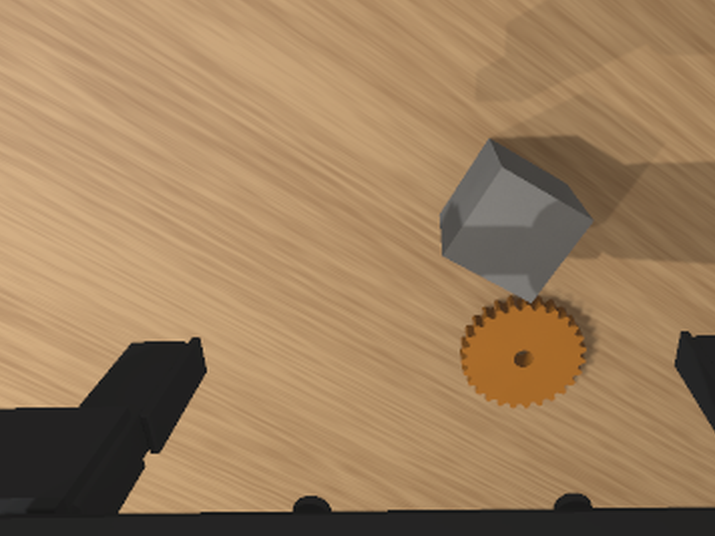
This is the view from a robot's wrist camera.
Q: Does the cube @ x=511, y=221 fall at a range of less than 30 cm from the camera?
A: Yes.
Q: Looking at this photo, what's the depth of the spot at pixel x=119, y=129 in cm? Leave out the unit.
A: 20.1
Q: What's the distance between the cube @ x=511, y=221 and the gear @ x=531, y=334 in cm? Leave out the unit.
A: 6.7
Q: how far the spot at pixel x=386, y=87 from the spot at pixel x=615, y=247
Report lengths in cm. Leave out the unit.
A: 10.6
